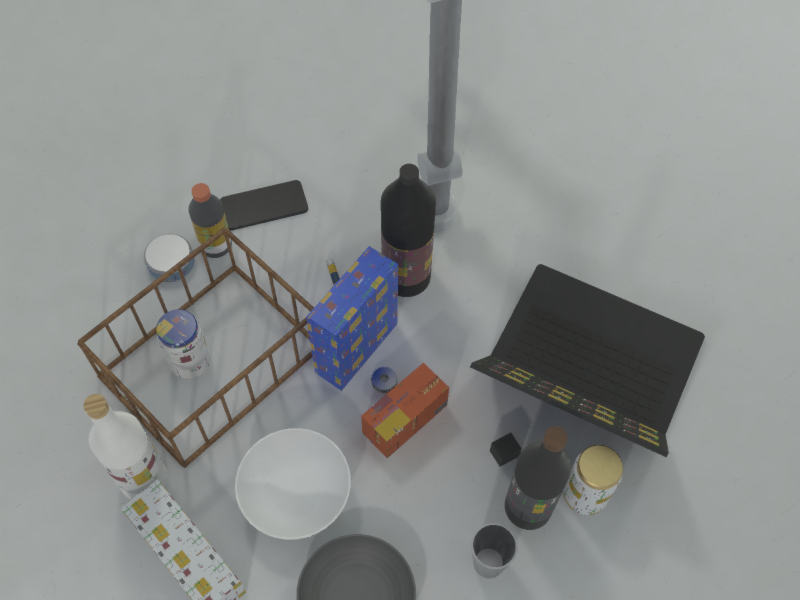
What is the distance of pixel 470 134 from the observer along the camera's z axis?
1936 millimetres

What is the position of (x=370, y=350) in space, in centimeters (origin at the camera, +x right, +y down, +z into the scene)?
(-5.0, 8.5, 168.1)

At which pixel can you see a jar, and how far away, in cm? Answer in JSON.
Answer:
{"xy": [593, 479], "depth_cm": 145.9}

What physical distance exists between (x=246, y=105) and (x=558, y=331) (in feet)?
2.516

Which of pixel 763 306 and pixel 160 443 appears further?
pixel 763 306

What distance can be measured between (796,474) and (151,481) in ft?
3.359

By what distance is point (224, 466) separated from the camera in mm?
1603

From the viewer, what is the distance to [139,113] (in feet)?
6.410

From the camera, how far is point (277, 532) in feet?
4.987

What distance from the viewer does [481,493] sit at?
1.585 m

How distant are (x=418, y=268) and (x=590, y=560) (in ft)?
1.788

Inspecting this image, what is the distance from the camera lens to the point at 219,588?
1438 mm

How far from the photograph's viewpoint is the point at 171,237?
1.773 metres

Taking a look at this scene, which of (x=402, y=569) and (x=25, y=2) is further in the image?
(x=25, y=2)

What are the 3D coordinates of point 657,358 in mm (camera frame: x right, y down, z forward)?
(437, 99, 1690)

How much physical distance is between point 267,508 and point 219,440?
5.71 inches

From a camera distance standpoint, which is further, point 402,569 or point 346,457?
point 346,457

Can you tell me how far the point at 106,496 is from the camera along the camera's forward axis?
157.7cm
